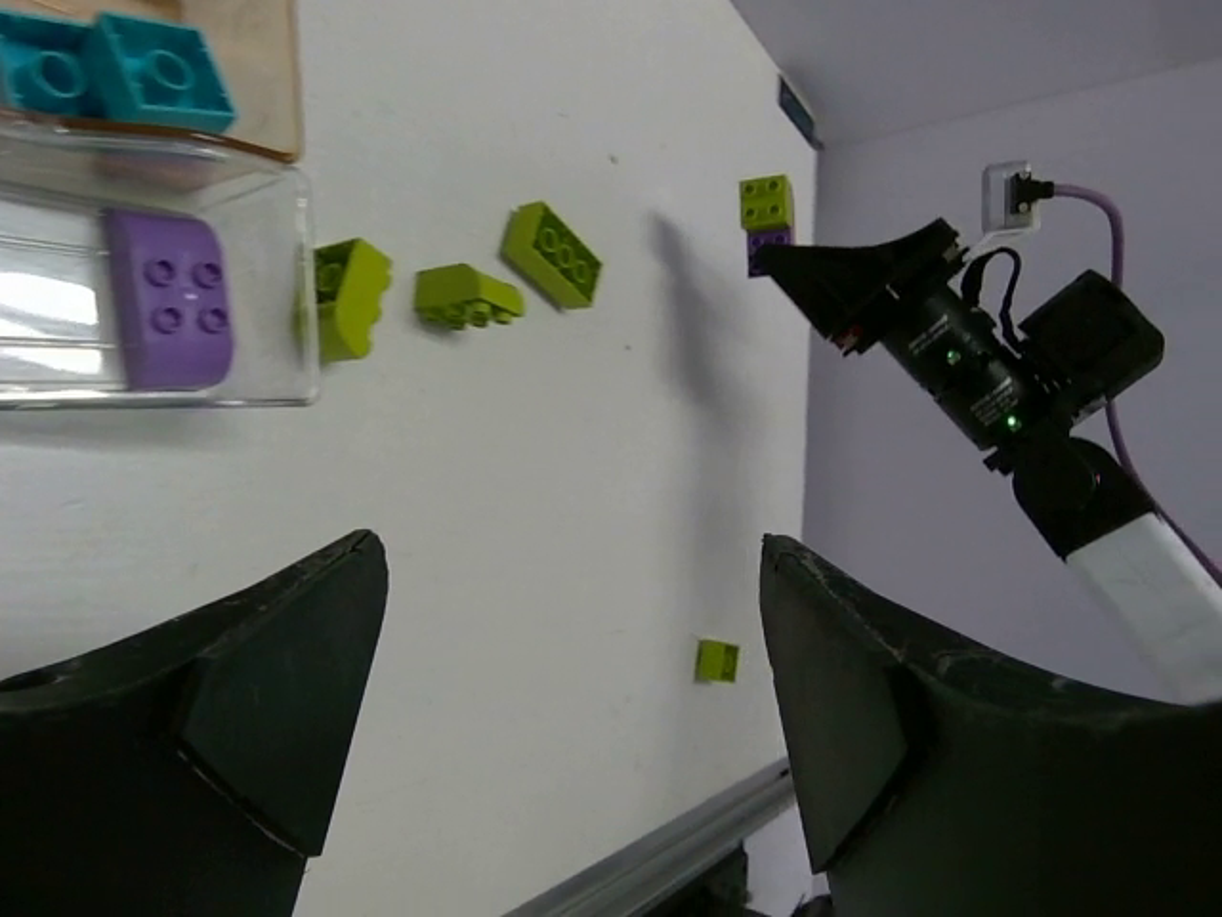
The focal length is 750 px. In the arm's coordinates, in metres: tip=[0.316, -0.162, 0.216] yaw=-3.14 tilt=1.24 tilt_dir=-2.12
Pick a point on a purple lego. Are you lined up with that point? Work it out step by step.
Purple lego: pixel (167, 266)
Going straight down, the gripper lands at: (103, 528)
Gap right in the picture ≈ 0.005 m
Gap up in the picture ≈ 0.091 m
Picture right, in the arm's axes = (cos(yaw), sin(yaw)) = (cos(-3.14), sin(-3.14)) = (-1.000, -0.002)
Picture up, in the arm's axes = (-sin(yaw), cos(yaw)) = (0.002, -1.000)
Move = gap right · picture right + gap up · picture up = 0.005 · (-1.000, -0.002) + 0.091 · (0.002, -1.000) = (-0.005, -0.091) m
Goal = tip + move = (0.316, -0.162) + (-0.005, -0.091) = (0.311, -0.253) m
Distance to move = √((-0.005)² + (-0.091)²) = 0.091 m
Lined up (within 0.02 m)? 0.091 ≥ 0.02, so no
